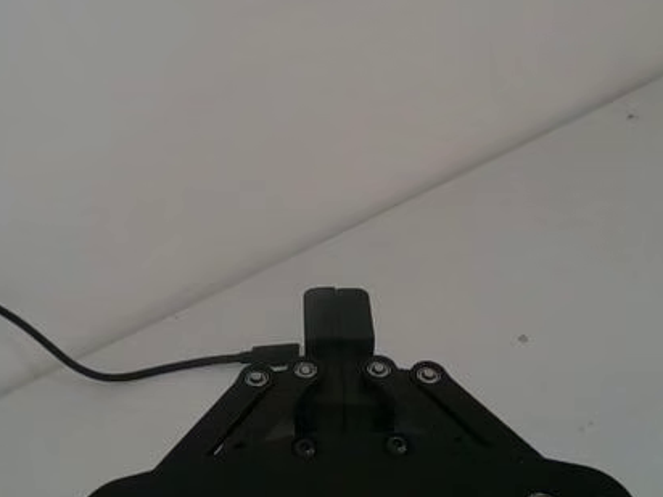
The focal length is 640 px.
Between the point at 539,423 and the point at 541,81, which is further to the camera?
the point at 541,81

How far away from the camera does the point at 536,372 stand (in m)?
0.386

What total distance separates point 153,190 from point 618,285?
318mm

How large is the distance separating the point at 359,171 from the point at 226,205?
0.125 metres

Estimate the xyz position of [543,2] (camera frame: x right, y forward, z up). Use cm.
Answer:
(19.8, 60.0, 23.1)

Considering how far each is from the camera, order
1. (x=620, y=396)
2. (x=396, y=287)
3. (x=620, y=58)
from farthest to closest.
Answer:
(x=620, y=58)
(x=396, y=287)
(x=620, y=396)

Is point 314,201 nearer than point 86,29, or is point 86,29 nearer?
point 86,29

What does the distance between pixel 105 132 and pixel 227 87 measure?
9.0 cm

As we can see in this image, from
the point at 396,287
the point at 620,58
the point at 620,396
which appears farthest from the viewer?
the point at 620,58

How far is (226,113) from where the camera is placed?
0.445 meters

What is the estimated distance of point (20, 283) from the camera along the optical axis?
1.308 ft

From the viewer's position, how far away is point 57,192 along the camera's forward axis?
0.393m

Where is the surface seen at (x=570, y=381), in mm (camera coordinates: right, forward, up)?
(140, 372, -78)

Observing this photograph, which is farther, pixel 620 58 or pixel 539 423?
pixel 620 58

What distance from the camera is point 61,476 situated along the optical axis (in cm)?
40.7

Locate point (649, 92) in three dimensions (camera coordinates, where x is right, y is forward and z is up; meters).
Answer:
(0.305, 0.615, 0.150)

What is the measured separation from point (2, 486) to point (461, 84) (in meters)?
0.480

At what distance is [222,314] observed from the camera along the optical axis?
0.498 m

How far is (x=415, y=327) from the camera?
0.448m

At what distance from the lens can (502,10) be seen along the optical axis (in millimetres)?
574

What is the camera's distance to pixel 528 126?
642 millimetres

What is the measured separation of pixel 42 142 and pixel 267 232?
0.181 m

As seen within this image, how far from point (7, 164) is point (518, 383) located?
0.333 metres
